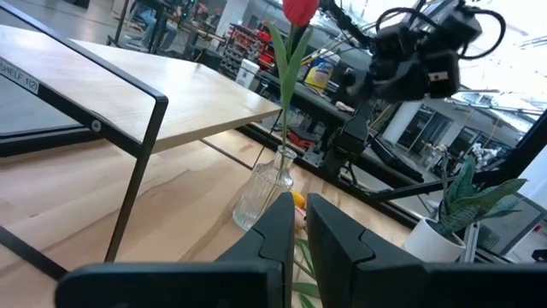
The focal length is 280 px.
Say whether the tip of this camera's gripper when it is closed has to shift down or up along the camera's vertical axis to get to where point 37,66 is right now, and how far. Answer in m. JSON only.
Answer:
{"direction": "up", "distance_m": 0.091}

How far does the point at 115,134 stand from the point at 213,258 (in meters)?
0.22

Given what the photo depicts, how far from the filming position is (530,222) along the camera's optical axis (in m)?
2.22

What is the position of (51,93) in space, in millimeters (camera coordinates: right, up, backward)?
(-166, 46, -202)

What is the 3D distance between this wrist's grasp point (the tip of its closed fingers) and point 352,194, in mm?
767

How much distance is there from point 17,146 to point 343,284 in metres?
0.45

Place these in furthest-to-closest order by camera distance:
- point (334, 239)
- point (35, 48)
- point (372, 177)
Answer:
point (372, 177)
point (35, 48)
point (334, 239)

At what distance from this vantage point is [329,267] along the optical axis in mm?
74

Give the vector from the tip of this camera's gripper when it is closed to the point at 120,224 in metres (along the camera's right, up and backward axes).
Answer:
(-0.132, -0.034, -0.106)

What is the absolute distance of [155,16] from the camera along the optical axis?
3.49 meters

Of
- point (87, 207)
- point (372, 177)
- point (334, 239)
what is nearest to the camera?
point (334, 239)

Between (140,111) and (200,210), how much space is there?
0.745ft

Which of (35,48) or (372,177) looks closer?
(35,48)

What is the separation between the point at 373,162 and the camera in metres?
1.08

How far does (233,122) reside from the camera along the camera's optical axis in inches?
14.01

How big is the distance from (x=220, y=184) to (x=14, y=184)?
288mm

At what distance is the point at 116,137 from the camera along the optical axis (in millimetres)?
196

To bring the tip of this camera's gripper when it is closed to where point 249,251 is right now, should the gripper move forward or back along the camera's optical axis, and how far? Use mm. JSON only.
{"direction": "back", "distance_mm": 48}

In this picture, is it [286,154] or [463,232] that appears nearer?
[286,154]

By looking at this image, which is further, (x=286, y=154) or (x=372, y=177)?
(x=372, y=177)

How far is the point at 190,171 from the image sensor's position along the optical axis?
51.5cm

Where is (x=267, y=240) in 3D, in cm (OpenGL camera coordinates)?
(-0.2, -2.0, -6.7)

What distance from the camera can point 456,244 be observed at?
24.83 inches

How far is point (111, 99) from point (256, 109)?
0.28 meters

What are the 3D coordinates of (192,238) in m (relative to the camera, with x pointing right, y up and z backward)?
(-0.111, -0.109, -0.370)

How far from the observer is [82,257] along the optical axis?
275 millimetres

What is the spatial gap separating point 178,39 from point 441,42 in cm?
387.9
